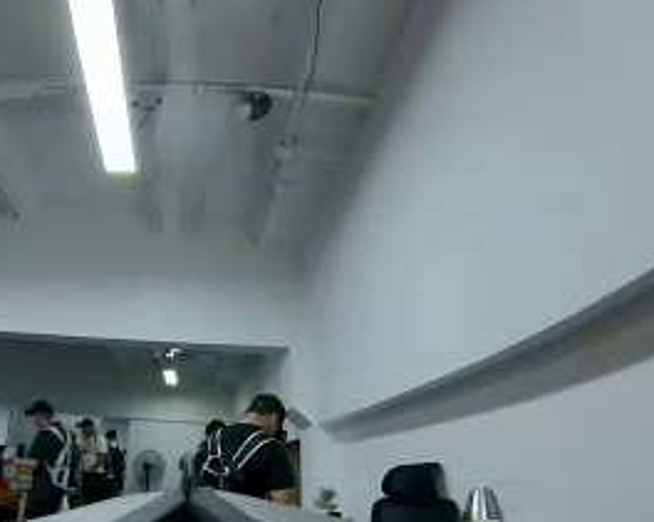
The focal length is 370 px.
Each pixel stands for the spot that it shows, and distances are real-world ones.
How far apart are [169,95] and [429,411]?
7.651 ft

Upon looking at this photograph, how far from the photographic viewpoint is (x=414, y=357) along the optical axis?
5.603ft

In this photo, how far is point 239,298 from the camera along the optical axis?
10.399 feet

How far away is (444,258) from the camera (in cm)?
159.1

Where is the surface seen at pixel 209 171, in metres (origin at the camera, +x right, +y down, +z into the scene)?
(-0.896, -0.729, 2.864)

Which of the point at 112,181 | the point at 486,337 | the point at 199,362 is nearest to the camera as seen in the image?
the point at 486,337

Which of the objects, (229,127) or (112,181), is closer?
(229,127)

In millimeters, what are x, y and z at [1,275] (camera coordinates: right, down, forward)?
(-2862, 58, 2499)

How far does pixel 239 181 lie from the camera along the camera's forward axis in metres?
3.025

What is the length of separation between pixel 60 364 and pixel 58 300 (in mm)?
2414

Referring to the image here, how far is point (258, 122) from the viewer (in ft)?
8.297

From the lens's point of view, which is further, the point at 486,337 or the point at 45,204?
the point at 45,204

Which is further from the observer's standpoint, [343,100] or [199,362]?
[199,362]

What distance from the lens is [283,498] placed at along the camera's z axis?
146.0 cm

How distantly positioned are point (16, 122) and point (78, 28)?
57.40 inches

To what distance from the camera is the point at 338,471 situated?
101.29 inches

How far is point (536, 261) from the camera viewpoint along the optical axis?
1156 millimetres

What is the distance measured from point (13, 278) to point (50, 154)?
1.197 m

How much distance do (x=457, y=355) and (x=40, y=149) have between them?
3143 mm

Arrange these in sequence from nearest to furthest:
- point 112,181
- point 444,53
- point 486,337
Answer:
point 486,337
point 444,53
point 112,181

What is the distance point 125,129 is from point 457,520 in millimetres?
2459

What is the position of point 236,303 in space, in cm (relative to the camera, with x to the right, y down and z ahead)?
(-75.8, 35.7, 314.0)

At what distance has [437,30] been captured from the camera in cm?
163.5
